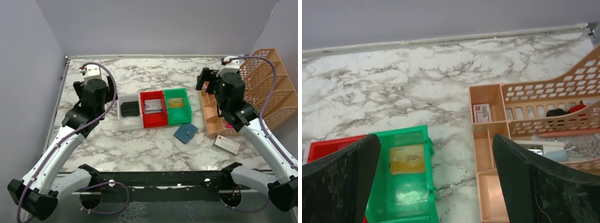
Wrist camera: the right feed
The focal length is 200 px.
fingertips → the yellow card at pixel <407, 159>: 12 inches.
